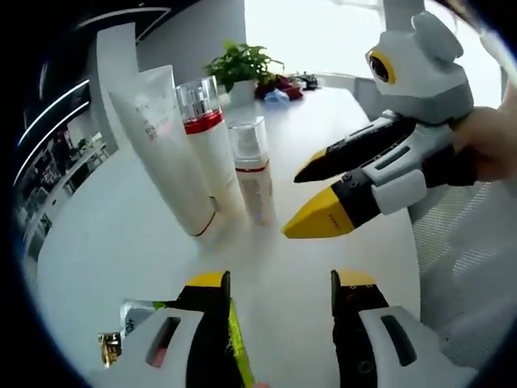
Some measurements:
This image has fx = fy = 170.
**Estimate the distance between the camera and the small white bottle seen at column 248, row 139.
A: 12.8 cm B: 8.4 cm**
A

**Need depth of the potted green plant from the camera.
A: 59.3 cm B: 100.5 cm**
A

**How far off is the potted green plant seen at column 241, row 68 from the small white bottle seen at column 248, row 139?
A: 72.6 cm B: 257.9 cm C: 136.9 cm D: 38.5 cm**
A

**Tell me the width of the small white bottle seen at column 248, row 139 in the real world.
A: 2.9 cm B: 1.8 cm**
A

